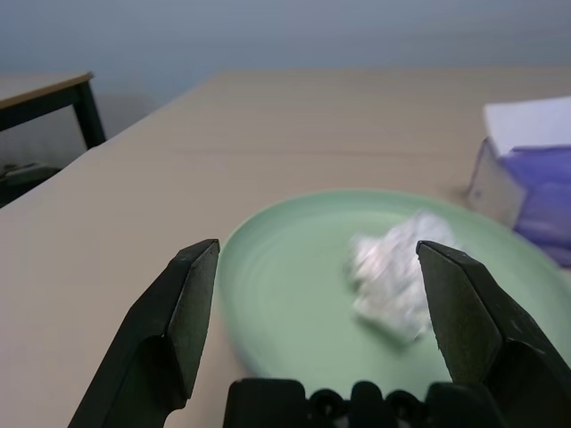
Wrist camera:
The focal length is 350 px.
Check whether the distance from the camera to point 366,316 exceeds 10 in. Write 1 for yes and 0 for no. 0
what's the real distance the tissue at pixel 397,277 to point 541,179
In inches, please. about 4.8 in
Find how much deeper the tissue at pixel 397,277 is than point 138,346 in this image. In inches, please. about 3.8 in
At what distance from the camera does point 541,179 appear in inches? about 8.3 in
From where the camera is, is point 541,75 the more distant one compared to point 93,329? Write 1 for yes and 0 for no. 1
Quick one: point 338,311 or point 45,292, which is farther out from the camera? point 45,292
